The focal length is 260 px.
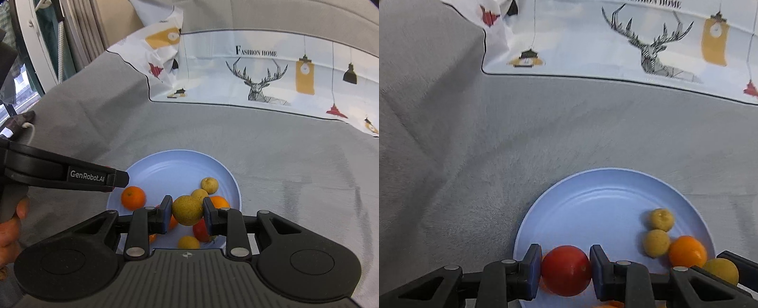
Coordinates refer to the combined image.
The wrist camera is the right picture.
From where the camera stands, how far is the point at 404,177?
0.640 ft

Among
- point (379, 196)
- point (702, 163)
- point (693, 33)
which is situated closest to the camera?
point (379, 196)

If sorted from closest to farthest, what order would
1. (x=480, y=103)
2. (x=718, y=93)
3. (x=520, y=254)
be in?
(x=520, y=254), (x=480, y=103), (x=718, y=93)

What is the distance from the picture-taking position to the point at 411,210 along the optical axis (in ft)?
0.677

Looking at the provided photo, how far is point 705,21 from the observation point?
17.78 inches

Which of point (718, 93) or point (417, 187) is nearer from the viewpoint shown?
point (417, 187)

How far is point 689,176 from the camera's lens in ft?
1.017

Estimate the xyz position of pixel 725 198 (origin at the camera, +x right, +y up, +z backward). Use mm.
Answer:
(202, -52, -291)

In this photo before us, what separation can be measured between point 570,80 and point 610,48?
141mm

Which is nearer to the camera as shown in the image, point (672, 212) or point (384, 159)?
point (384, 159)

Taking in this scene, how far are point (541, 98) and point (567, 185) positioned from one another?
0.166m

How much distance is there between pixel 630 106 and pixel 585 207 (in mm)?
188

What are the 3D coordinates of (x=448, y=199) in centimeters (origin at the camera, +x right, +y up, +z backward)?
(-12.8, -4.6, -25.6)

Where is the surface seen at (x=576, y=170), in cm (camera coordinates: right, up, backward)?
(0.9, -1.9, -29.8)

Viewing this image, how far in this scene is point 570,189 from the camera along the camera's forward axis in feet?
0.853

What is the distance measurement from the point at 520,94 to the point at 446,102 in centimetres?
12.8

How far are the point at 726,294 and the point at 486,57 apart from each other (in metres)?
0.425

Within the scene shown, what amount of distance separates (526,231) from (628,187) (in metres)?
0.118

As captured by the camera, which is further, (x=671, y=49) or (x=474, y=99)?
(x=671, y=49)

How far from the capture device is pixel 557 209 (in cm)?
25.2

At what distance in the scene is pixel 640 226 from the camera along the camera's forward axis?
25.2cm

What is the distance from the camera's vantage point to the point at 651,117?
1.214 ft

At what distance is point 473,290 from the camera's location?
0.086 m
